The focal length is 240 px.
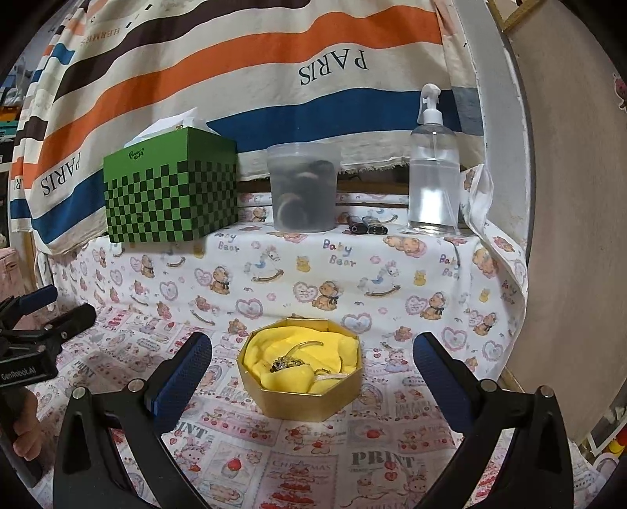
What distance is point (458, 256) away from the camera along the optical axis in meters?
0.235

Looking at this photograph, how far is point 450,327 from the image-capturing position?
250 millimetres

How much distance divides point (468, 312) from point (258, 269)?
0.250 metres

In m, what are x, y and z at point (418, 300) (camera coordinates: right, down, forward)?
(0.122, 0.043, 0.260)

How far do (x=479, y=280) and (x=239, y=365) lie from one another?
28.6 cm

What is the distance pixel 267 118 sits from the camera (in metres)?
0.307

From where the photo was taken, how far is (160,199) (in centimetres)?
23.6

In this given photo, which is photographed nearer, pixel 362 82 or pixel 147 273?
pixel 362 82

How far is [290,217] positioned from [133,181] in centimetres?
21.5

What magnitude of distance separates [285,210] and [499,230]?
0.290 m

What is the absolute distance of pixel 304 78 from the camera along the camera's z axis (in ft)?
0.950

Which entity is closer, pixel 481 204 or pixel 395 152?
pixel 481 204

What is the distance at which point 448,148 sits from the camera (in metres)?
0.249

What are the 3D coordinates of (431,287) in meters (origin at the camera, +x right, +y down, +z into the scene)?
(0.136, 0.027, 0.254)

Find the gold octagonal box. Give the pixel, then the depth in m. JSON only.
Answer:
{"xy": [302, 396], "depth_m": 0.171}

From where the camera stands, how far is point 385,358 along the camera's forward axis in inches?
10.37

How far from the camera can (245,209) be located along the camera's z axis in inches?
14.52

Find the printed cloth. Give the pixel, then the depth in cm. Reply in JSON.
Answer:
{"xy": [306, 466], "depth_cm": 13.3}

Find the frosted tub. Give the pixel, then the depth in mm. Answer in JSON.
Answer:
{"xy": [304, 188], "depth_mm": 262}

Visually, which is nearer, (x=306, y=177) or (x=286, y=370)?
(x=286, y=370)
